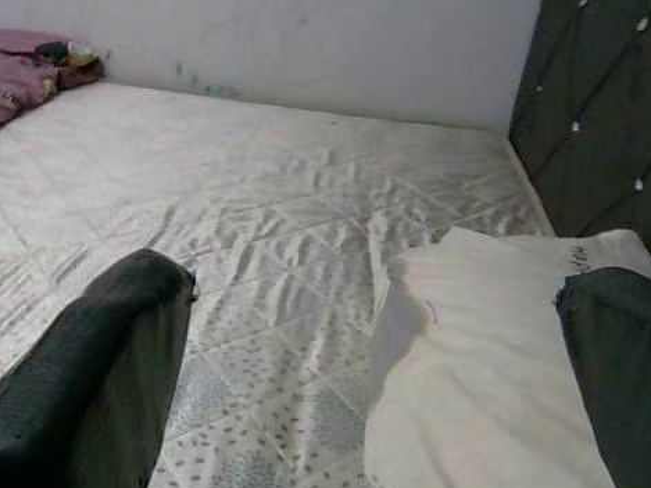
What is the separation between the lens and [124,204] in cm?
93.4

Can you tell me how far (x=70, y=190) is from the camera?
37.63 inches

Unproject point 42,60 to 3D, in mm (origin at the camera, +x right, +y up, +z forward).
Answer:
(-668, 433, 1360)

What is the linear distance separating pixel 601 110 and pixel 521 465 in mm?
672

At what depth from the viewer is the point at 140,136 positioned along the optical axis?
1.185 metres

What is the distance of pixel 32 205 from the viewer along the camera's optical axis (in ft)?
2.967

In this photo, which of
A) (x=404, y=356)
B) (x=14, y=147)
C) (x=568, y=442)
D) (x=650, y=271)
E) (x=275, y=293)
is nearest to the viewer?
(x=568, y=442)

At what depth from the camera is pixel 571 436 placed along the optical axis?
0.376 metres

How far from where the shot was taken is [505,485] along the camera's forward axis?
35.6 cm

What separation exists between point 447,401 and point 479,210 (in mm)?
659

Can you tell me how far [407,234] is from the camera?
3.069 feet

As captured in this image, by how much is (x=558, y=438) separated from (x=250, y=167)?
32.91 inches

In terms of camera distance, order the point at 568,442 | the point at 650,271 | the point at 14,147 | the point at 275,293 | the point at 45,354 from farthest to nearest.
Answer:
the point at 14,147, the point at 275,293, the point at 650,271, the point at 568,442, the point at 45,354

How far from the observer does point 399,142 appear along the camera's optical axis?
127.9 cm

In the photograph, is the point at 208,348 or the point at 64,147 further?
the point at 64,147

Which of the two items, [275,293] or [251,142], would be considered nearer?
[275,293]

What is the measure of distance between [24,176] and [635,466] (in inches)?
42.36

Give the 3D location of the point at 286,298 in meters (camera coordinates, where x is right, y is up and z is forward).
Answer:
(-0.052, -0.073, 0.758)

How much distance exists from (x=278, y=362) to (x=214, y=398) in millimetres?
88

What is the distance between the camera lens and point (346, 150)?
3.986ft

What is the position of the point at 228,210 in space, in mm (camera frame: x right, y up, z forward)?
(-161, 56, 949)

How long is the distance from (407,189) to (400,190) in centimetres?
1.7

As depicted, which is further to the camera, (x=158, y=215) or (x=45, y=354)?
(x=158, y=215)
